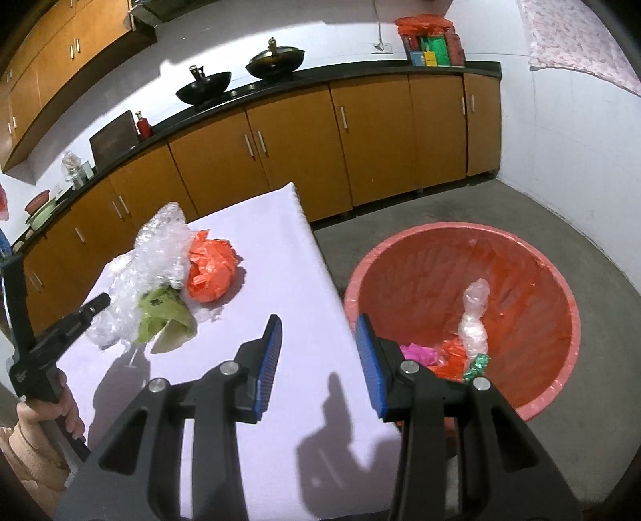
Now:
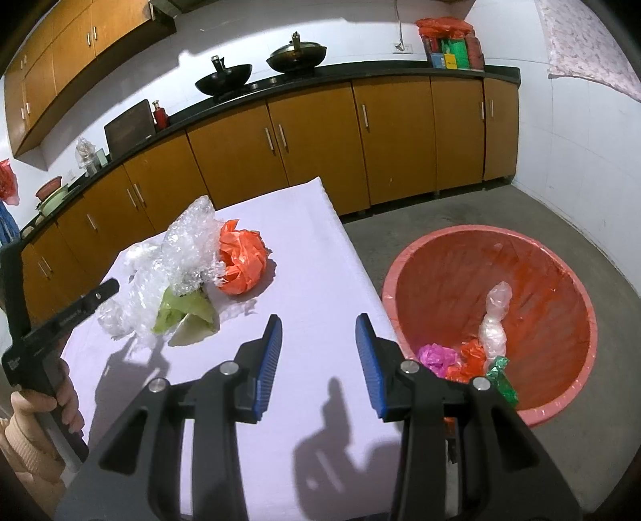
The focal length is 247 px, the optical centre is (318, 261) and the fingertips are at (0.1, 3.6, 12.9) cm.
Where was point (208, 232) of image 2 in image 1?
[180, 242]
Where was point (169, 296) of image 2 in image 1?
[147, 305]
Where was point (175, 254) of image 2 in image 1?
[148, 265]
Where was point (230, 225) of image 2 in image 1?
[202, 235]
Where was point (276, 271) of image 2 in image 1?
[246, 278]
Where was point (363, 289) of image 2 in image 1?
[325, 292]
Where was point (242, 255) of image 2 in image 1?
[210, 264]
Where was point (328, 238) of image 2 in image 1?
[296, 243]
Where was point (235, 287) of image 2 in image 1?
[205, 295]
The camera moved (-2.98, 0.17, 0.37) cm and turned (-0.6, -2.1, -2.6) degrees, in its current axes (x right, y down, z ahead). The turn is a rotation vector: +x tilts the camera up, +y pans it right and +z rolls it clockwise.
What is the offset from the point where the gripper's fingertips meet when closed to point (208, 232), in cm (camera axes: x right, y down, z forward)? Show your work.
In image 1: (180, 242)
Lens distortion: too large to triangulate
Depth by eye: about 25.4 cm
Right of the camera: about -12.2 cm
Down from the camera: about -3.2 cm
From the fingertips = (right, down, depth) - fingertips = (-12.2, -3.2, 25.4) - (0.1, 3.6, 12.9) = (-12.3, -6.8, 12.5) cm
Between the fingers? no
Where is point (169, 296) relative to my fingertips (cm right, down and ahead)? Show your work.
In image 1: (147, 305)
Lens distortion: too large to triangulate
Depth by eye: about 22.7 cm
Right of the camera: about -15.9 cm
Down from the camera: about 3.8 cm
From the fingertips = (right, down, depth) - fingertips = (-15.9, 3.8, 22.7) - (0.1, 3.6, 12.9) = (-16.0, 0.2, 9.8) cm
Between the fingers? no
